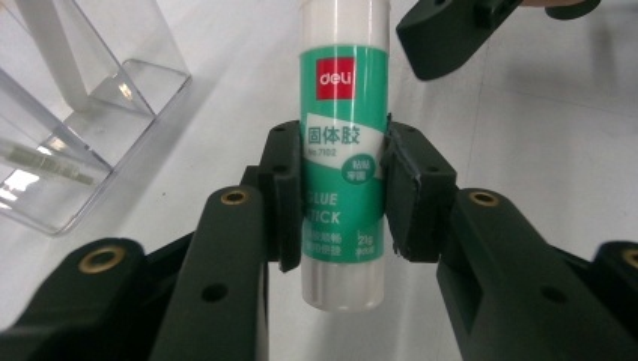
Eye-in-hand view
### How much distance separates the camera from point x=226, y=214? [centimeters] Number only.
6.9

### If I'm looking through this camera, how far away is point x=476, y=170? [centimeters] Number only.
17.5

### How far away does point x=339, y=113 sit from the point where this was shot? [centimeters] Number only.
8.3

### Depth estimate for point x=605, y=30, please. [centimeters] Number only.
22.6

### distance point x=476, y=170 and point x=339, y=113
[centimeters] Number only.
12.2

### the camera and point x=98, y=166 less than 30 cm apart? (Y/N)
Y

